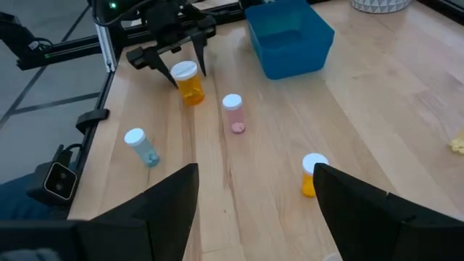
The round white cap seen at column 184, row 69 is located thirty-one centimetres from the end effector's fingertips.
